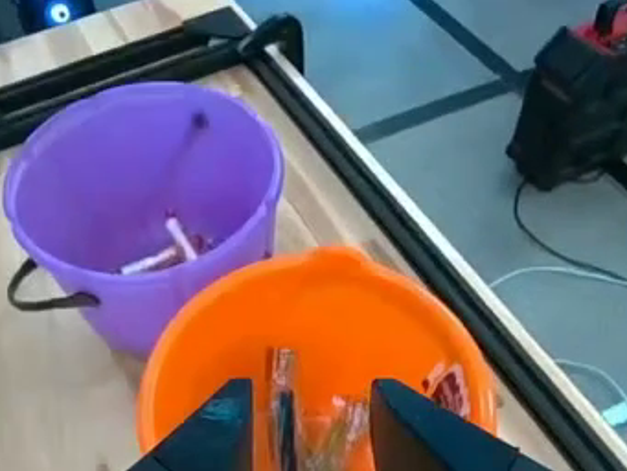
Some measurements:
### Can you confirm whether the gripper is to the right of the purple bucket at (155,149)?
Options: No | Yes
Yes

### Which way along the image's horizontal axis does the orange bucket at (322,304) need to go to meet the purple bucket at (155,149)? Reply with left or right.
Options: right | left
left

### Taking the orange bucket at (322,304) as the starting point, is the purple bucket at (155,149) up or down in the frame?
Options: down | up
up

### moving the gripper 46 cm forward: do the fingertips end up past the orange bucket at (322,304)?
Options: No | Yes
Yes

